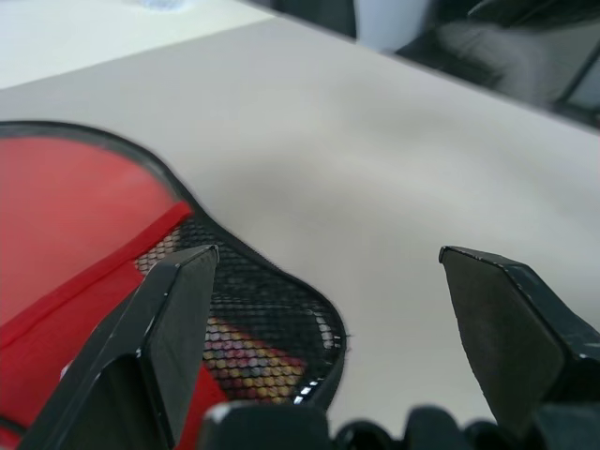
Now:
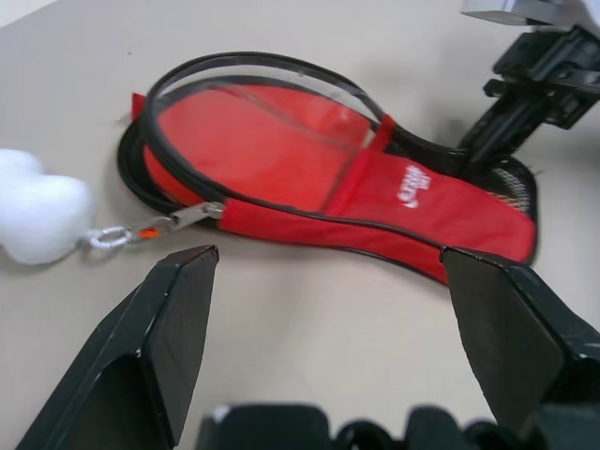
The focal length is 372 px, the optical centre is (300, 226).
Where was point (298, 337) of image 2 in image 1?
out of view
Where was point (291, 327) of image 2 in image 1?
out of view
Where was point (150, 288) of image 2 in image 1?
on the gripper
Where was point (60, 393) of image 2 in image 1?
on the gripper
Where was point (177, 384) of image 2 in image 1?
on the gripper
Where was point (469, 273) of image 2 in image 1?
on the gripper
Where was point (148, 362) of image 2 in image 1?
on the gripper
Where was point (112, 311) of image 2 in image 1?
on the gripper
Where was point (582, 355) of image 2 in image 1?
on the gripper
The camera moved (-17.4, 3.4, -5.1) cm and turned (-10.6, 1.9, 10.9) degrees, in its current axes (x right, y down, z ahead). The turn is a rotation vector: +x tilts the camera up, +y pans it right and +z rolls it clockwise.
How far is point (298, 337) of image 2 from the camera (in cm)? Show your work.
Same point in image 1: out of view, so can't triangulate
Depth ≈ 17.8 cm
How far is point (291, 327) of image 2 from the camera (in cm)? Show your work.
Same point in image 1: out of view, so can't triangulate
Depth ≈ 18.1 cm
